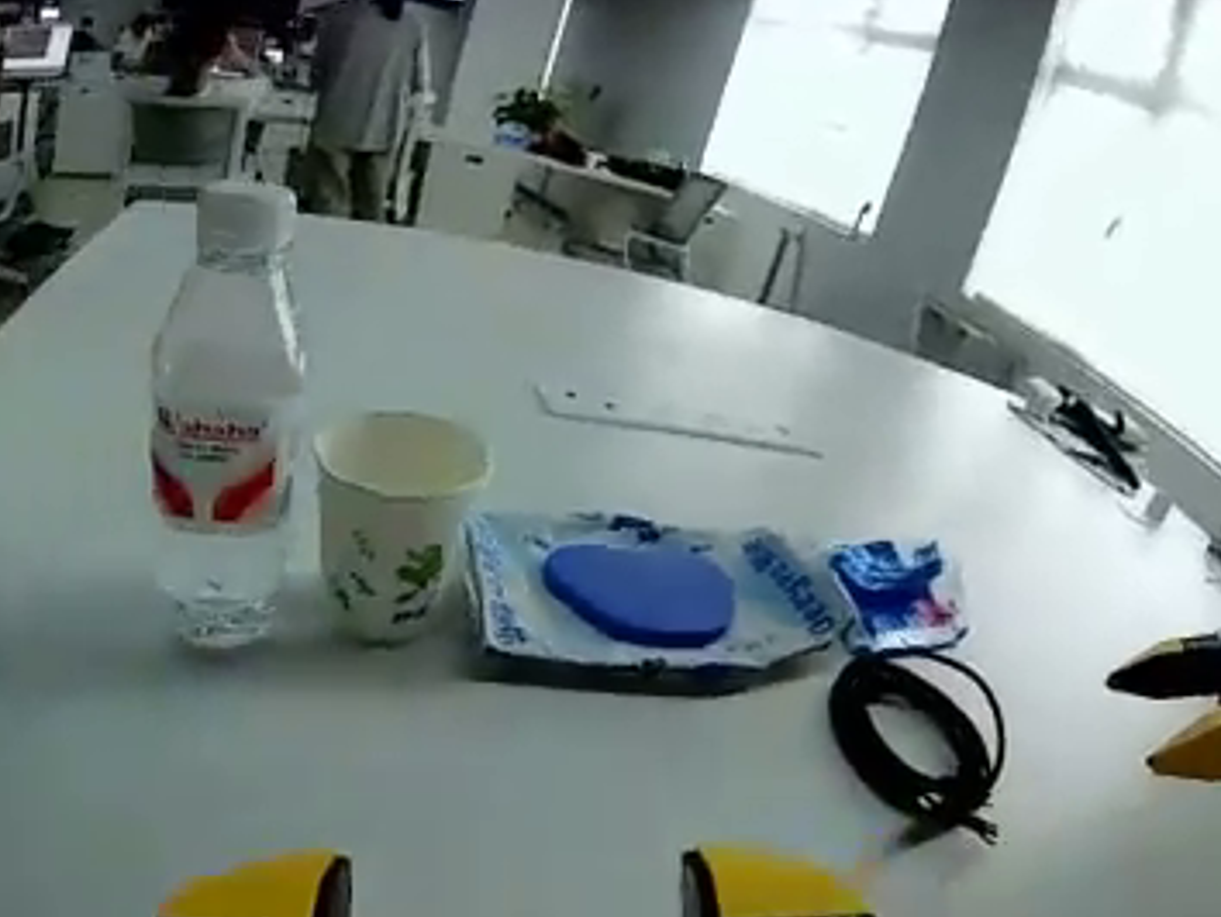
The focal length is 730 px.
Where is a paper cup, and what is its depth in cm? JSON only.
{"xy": [398, 525], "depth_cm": 26.2}
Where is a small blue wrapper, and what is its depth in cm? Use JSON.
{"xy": [895, 587], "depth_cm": 43.1}
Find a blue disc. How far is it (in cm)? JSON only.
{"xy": [632, 591], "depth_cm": 36.3}
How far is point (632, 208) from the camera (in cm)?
346.8
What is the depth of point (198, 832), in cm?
21.0
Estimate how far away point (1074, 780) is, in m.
0.337
